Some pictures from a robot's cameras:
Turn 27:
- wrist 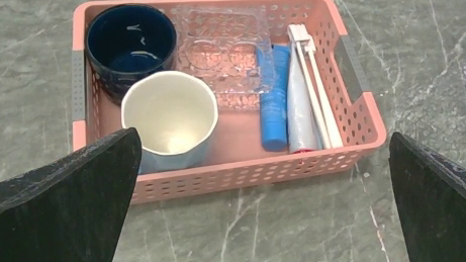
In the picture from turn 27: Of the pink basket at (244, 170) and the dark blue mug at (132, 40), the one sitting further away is the dark blue mug.
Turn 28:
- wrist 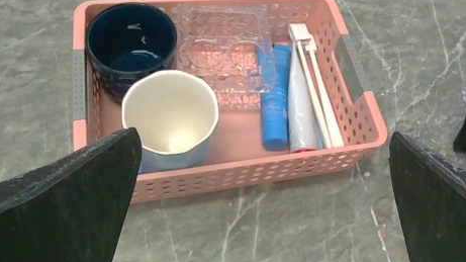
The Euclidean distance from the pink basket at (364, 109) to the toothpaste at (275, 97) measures 10.3 cm.
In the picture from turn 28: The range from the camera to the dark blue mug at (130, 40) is 48.3 cm.
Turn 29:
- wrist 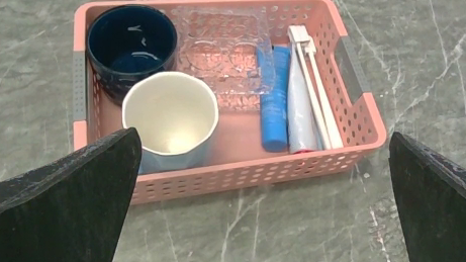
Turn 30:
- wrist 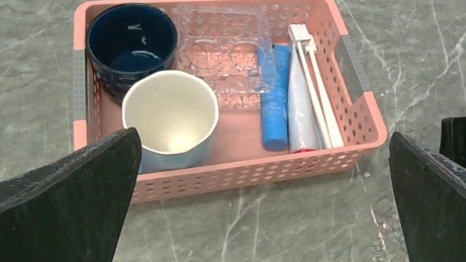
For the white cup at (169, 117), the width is 8.0 cm.
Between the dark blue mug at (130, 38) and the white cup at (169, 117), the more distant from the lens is the dark blue mug.
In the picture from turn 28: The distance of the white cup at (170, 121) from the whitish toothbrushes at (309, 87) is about 19.0 cm.
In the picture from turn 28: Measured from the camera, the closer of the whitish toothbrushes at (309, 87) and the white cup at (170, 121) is the white cup.
